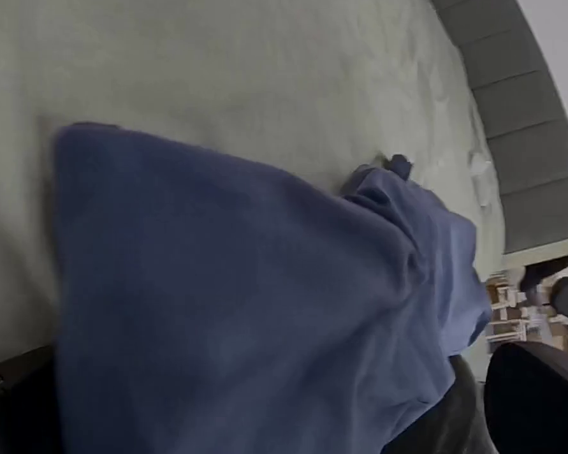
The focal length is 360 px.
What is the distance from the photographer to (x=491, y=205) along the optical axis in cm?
85.5

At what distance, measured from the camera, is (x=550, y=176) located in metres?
0.829

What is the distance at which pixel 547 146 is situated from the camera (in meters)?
0.829

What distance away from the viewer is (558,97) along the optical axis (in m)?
0.802

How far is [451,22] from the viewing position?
0.946 meters

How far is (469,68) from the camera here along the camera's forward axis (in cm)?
92.8

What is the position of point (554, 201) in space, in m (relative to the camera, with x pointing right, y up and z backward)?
(0.749, 0.044, -0.825)

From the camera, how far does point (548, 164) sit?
0.831 m

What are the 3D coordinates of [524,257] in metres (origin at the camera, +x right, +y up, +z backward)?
(0.673, -0.107, -0.877)

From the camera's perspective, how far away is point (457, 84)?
82.3 centimetres

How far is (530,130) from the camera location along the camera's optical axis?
0.852 metres
